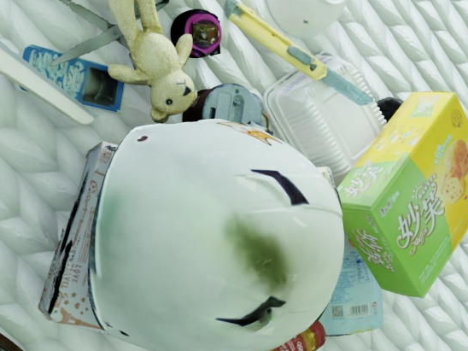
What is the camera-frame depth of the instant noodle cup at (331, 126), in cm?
98.9
